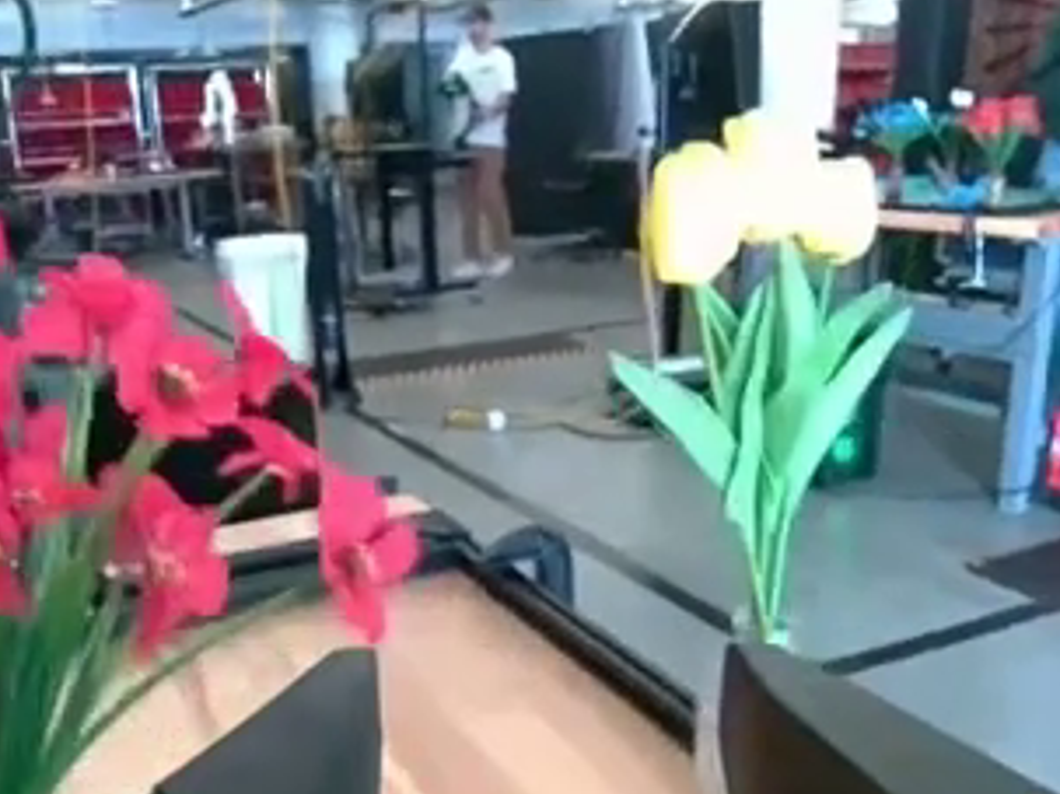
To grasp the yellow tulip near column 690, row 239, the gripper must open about 3 cm.
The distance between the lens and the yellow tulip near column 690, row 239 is 39 cm.
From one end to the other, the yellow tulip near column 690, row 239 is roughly 5 cm.
